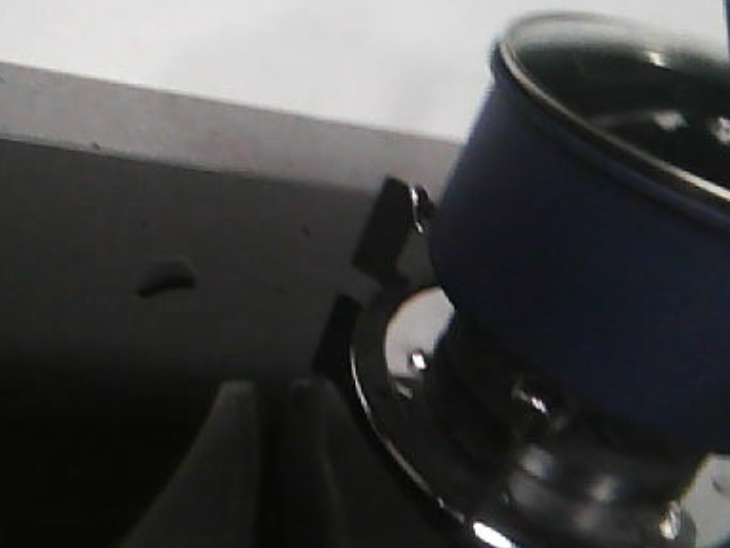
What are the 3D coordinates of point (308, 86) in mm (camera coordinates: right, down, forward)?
(-35, -117, 576)

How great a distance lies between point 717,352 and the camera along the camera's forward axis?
10.76 inches

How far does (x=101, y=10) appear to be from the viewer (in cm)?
51.3

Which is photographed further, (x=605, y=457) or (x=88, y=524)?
(x=605, y=457)

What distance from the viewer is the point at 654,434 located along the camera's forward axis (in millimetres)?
298

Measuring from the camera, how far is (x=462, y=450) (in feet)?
1.167

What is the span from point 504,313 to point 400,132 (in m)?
0.325

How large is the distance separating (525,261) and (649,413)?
5.6cm

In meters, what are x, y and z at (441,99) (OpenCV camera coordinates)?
(0.050, -0.112, 0.604)

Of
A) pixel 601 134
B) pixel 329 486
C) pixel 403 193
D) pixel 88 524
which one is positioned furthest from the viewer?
pixel 403 193

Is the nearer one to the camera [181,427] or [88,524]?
[88,524]

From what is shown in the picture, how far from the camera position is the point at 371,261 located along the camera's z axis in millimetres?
438

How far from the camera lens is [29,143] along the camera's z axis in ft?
1.483

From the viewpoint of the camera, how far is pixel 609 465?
0.331 meters

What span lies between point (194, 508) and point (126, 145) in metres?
0.431

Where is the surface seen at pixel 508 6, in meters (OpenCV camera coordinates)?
(0.088, -0.164, 0.572)

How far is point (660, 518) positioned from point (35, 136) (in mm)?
331

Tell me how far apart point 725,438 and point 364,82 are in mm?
353

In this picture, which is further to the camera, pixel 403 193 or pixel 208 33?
pixel 208 33

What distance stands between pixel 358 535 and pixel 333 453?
15 mm

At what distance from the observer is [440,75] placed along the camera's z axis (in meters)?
0.591

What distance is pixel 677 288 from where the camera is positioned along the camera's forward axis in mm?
266

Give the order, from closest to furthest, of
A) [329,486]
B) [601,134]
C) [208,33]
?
1. [329,486]
2. [601,134]
3. [208,33]
